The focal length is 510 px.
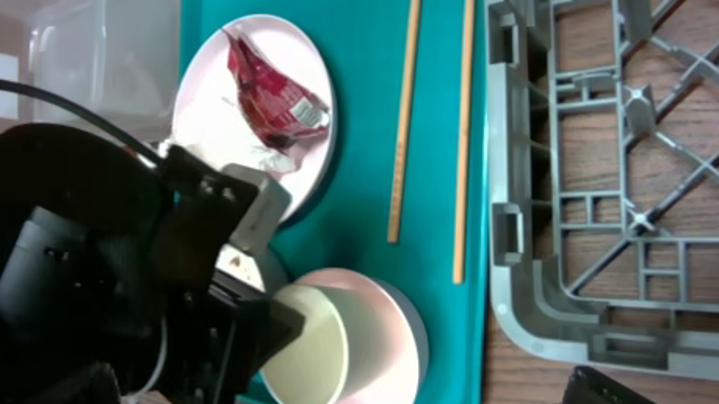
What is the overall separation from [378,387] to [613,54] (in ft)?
0.83

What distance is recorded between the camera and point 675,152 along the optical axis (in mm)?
283

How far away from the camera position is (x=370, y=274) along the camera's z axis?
1.264 feet

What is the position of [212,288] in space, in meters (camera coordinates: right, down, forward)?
(-0.073, 0.043, 0.249)

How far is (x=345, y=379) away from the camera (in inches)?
11.45

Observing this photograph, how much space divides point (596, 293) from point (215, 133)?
1.117 ft

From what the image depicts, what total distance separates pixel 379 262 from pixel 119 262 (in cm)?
22.7

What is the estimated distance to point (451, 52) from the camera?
0.36m

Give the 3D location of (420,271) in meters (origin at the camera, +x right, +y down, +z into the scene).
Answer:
(0.043, 0.050, 0.364)

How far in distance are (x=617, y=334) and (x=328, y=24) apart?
308 millimetres

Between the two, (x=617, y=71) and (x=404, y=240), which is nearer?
(x=617, y=71)

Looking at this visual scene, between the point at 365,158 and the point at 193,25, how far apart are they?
0.779 ft

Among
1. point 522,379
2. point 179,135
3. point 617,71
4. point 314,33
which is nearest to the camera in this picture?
point 617,71

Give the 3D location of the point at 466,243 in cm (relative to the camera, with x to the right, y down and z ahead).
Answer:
(7.1, 2.8, 34.4)

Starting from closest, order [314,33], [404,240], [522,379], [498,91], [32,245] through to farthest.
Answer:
[32,245] < [498,91] < [522,379] < [404,240] < [314,33]

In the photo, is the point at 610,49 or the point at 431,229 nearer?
the point at 610,49

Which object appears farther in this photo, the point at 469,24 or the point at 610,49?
the point at 469,24

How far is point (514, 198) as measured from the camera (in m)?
0.24

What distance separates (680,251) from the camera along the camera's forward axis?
27.9 cm

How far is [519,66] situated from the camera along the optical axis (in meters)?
0.26

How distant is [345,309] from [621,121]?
0.618 feet

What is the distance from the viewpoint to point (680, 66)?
0.29 metres

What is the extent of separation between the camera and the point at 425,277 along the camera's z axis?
1.188ft
